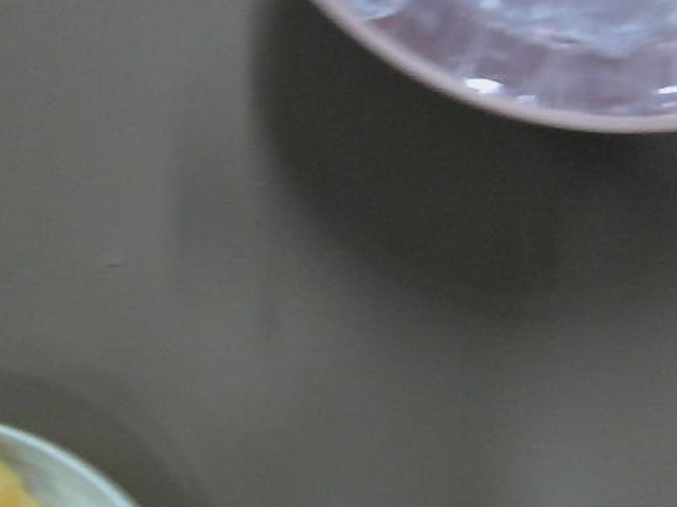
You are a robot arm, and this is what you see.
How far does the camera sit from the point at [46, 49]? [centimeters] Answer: 28.9
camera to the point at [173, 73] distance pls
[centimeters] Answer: 28.3
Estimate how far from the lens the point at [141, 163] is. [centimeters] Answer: 28.4
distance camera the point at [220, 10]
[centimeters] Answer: 28.0
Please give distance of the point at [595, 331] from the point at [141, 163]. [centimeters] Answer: 17.7
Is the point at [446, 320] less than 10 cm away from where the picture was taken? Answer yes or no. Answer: no
